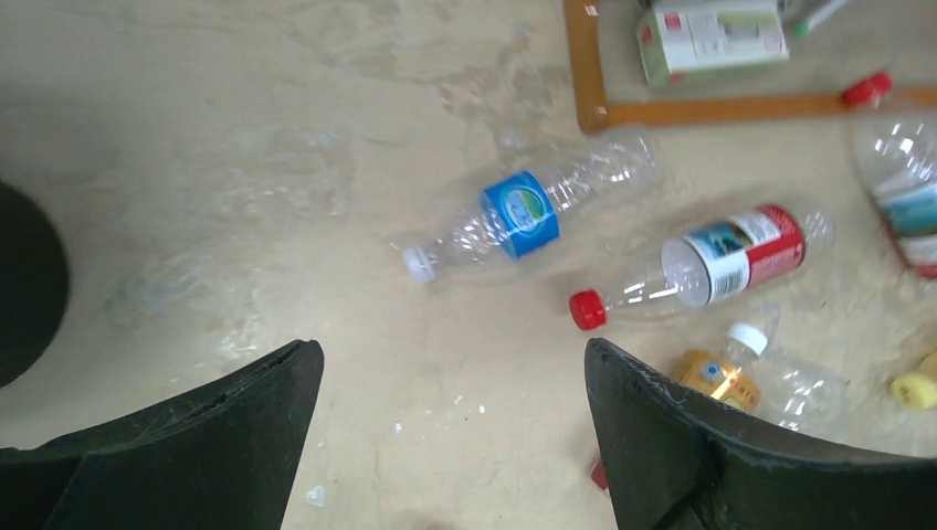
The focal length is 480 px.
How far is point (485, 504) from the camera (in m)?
0.40
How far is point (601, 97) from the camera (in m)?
0.40
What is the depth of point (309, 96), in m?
0.41
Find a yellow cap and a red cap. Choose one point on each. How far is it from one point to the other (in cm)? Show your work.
Yellow cap: pixel (912, 387), depth ≈ 42.1 cm
Red cap: pixel (587, 308), depth ≈ 37.3 cm
Gap in the image plane ≈ 31.2 cm
Depth gap = 42.1 - 37.3 = 4.8 cm
Total distance = sqrt(gap in the image plane^2 + depth gap^2) = sqrt(31.2^2 + 4.8^2) = 31.6 cm
